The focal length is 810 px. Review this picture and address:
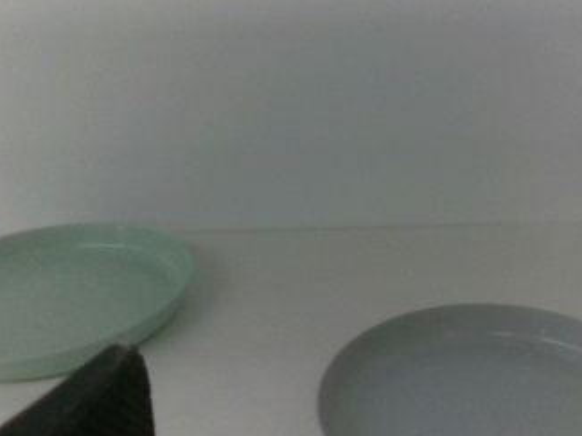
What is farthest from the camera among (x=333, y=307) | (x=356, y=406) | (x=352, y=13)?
(x=352, y=13)

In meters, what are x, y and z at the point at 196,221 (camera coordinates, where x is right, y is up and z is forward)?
(-0.076, -0.003, 0.670)

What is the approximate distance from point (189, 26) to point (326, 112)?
120 mm

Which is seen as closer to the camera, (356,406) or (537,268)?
(356,406)

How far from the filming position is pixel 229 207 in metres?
0.664

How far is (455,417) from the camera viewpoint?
0.426 m

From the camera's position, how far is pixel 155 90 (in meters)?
0.624

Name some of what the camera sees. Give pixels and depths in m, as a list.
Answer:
- grey bowl (491,402): 0.435 m
- green bowl (44,298): 0.558 m

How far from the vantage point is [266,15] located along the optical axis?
1.956 feet

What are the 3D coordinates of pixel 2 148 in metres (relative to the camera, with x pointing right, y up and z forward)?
(-0.222, 0.055, 0.650)

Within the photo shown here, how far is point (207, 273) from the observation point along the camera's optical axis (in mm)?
591

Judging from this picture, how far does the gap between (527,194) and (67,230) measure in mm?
359

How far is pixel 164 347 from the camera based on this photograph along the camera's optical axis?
1.675 feet

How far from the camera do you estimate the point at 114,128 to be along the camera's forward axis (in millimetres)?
637

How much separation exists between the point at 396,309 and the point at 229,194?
188 mm

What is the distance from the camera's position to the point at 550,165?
63.6 centimetres

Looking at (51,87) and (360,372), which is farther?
(51,87)

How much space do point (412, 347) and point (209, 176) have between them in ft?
0.794
